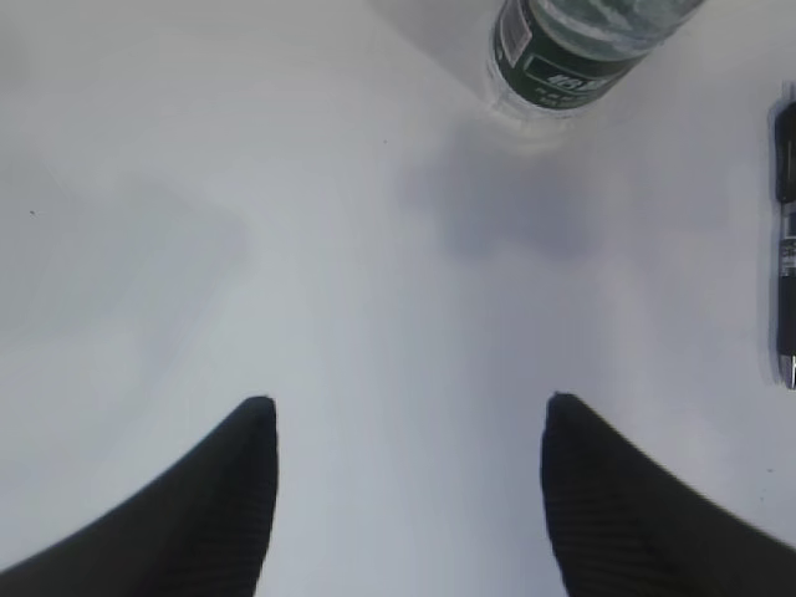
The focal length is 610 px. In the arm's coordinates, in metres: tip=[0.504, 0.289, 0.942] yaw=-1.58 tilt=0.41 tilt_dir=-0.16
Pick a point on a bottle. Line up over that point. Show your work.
Bottle: pixel (560, 52)
Going straight down, the gripper lands at: (381, 363)
Error right in the image ≈ 0.058 m
Error up in the image ≈ 0.112 m
Image right, in the arm's axes = (cos(yaw), sin(yaw)) = (cos(-1.58), sin(-1.58)) = (-0.009, -1.000)
Image up, in the arm's axes = (-sin(yaw), cos(yaw)) = (1.000, -0.009)
Move = error right × image right + error up × image up = 0.058 × (-0.009, -1.000) + 0.112 × (1.000, -0.009) = (0.111, -0.059) m
New position = tip + move = (0.504, 0.289) + (0.111, -0.059) = (0.615, 0.230) m
Distance to move = √(0.111² + (-0.059)²) = 0.126 m
Lined up already (within 0.02 m)? 0.126 ≥ 0.02, so no
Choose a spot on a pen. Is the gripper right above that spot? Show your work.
Pen: pixel (786, 121)
Going straight down, the gripper lands at: (381, 363)
Error right in the image ≈ 0.186 m
Error up in the image ≈ 0.112 m
Image right, in the arm's axes = (cos(yaw), sin(yaw)) = (cos(-1.58), sin(-1.58)) = (-0.009, -1.000)
Image up, in the arm's axes = (-sin(yaw), cos(yaw)) = (1.000, -0.009)
Move = error right × image right + error up × image up = 0.186 × (-0.009, -1.000) + 0.112 × (1.000, -0.009) = (0.110, -0.187) m
New position = tip + move = (0.504, 0.289) + (0.110, -0.187) = (0.614, 0.102) m
Distance to move = √(0.110² + (-0.187)²) = 0.217 m
Lined up (within 0.02 m)? 0.217 ≥ 0.02, so no
